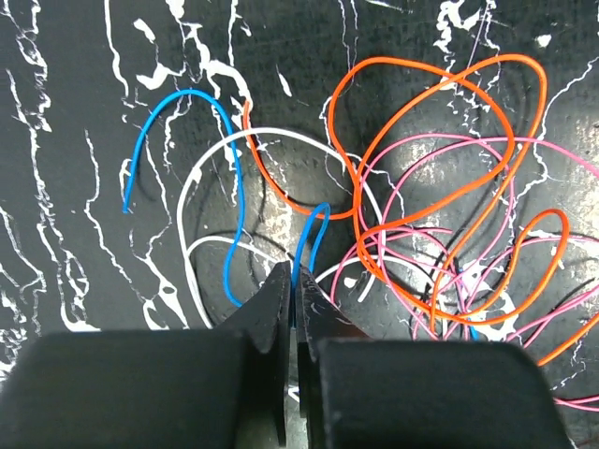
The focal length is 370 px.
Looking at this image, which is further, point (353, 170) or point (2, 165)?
point (2, 165)

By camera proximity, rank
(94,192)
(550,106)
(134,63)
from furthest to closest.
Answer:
(94,192) > (134,63) > (550,106)

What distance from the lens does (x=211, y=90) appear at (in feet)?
0.54

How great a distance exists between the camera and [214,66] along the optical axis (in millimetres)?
162

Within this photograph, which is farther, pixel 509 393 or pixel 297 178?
pixel 297 178

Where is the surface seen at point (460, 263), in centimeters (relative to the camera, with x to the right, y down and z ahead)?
(7.2, 1.6, 16.5)

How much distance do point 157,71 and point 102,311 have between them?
13.6cm

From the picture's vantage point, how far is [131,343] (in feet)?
0.11

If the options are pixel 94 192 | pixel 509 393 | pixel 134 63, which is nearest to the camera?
pixel 509 393

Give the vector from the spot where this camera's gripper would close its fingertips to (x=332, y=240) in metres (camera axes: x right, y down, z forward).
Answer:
(0.017, -0.013, 0.023)

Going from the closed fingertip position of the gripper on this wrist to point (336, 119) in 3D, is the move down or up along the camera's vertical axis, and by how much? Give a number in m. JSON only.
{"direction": "up", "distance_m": 0.067}

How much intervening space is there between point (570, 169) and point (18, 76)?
258 millimetres

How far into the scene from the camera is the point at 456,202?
0.16 meters

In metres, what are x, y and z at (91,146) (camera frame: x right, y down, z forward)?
(-0.106, -0.041, 0.182)

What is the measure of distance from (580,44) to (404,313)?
0.13 m

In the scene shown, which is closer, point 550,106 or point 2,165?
point 550,106

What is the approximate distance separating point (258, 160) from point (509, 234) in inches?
4.57

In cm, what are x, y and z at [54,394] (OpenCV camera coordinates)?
(-2.0, 1.4, 3.0)

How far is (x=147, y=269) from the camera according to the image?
19.5 centimetres

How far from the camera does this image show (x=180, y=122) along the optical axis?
0.17 meters

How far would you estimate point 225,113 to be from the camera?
16.7 centimetres

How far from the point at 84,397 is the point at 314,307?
7.2cm

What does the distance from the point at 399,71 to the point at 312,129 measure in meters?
0.04

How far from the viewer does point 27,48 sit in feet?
0.57

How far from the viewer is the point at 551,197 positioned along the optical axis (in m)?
0.15

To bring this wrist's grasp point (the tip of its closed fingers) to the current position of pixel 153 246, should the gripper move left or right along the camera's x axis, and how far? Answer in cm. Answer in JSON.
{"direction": "left", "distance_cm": 7.5}

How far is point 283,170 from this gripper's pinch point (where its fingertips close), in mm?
50
